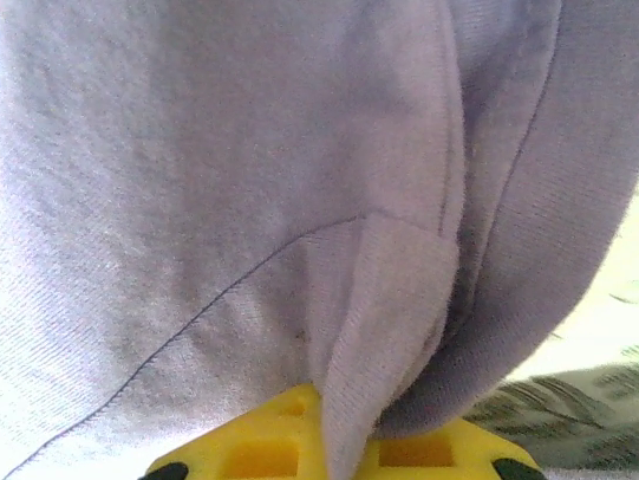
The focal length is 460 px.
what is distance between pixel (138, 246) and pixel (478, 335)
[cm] 6.6 cm
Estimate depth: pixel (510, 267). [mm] Around 80 mm.
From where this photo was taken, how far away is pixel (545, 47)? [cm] Approximately 7.3 cm.
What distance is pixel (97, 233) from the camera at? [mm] Roughly 91 mm.
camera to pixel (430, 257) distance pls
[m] About 0.076 m.
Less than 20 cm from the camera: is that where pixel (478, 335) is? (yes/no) yes
